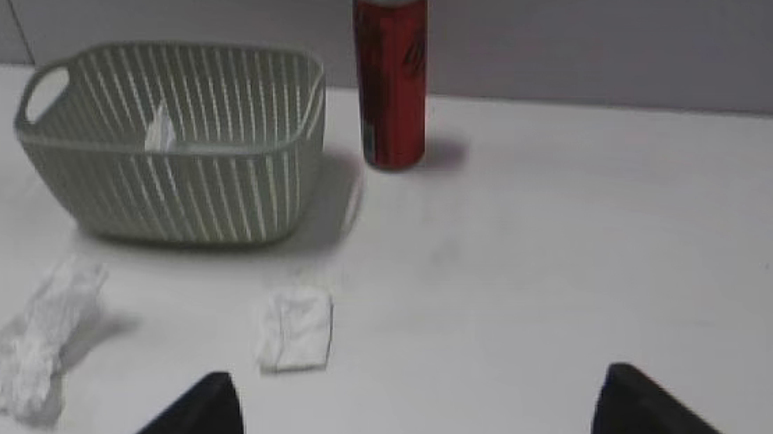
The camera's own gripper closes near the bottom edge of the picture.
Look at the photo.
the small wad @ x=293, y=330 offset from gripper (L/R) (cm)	left 8.1
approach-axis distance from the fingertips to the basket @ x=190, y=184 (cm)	35.5
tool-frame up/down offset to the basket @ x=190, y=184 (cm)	down 5.9
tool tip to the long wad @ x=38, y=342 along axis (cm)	28.3
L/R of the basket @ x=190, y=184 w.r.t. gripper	left
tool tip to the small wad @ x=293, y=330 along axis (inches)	12.1
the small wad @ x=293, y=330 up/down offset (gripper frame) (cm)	down 14.6
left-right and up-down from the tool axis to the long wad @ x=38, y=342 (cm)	left 23.5, down 14.0
